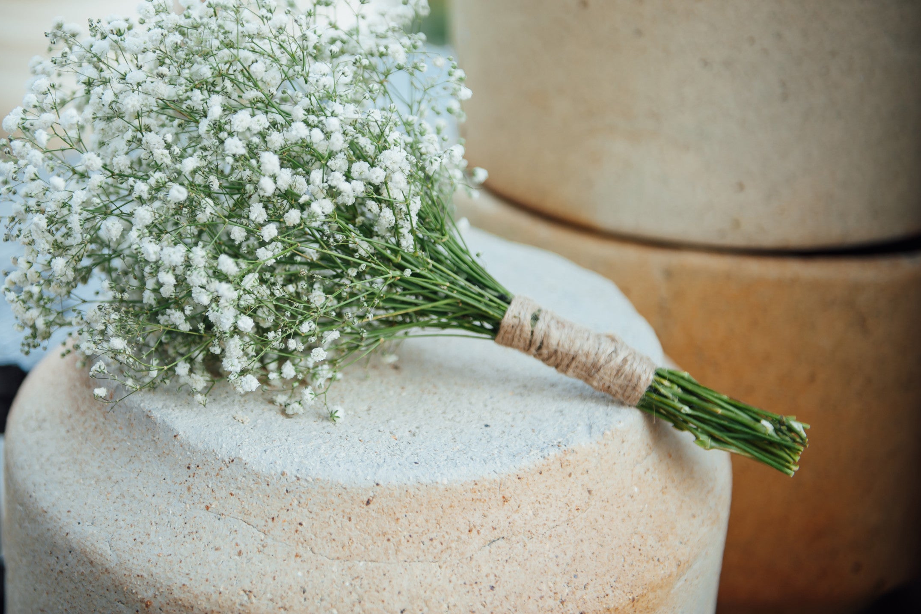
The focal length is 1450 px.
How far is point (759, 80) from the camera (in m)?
0.66
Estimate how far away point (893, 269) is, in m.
0.70
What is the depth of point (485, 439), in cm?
54.2
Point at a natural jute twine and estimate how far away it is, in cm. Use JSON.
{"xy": [576, 350], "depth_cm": 56.8}
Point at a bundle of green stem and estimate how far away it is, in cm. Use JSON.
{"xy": [487, 309], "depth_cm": 57.2}
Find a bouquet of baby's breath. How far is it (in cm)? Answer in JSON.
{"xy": [272, 200], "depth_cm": 54.4}
